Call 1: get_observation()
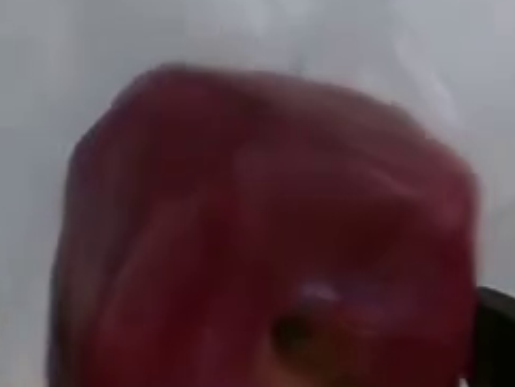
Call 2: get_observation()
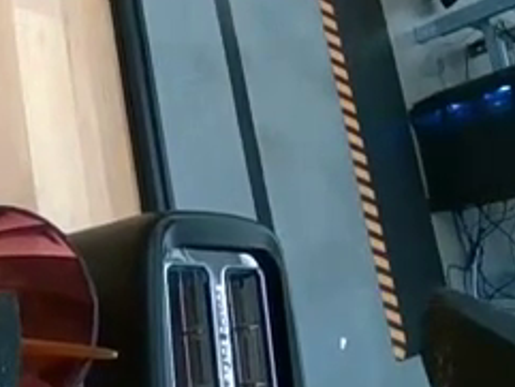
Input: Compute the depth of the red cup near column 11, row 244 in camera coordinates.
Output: About 30.1 centimetres.
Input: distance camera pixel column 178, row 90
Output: I'd say 190.6 centimetres.
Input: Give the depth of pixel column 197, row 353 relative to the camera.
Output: Somewhere near 36.2 centimetres.
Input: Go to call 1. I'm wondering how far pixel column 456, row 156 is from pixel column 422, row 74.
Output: The distance is about 2.3 centimetres.
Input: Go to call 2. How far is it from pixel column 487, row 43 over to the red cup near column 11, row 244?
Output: Looks like 328.0 centimetres.
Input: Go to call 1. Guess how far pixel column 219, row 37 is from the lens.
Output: 15.7 centimetres or so.
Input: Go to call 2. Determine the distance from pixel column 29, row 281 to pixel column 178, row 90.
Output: That's roughly 163.0 centimetres.
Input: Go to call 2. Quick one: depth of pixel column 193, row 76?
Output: Pixel column 193, row 76 sits about 197.1 centimetres away.
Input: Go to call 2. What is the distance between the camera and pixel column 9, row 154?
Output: Somewhere near 47.3 centimetres.
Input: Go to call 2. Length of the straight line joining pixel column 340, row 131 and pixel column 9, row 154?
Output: They're about 211.2 centimetres apart.
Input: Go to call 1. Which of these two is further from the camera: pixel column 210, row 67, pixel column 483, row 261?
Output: I think pixel column 483, row 261.
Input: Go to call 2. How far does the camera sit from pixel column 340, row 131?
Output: Maybe 252.6 centimetres.
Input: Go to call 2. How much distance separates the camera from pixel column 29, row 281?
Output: Approximately 31.3 centimetres.
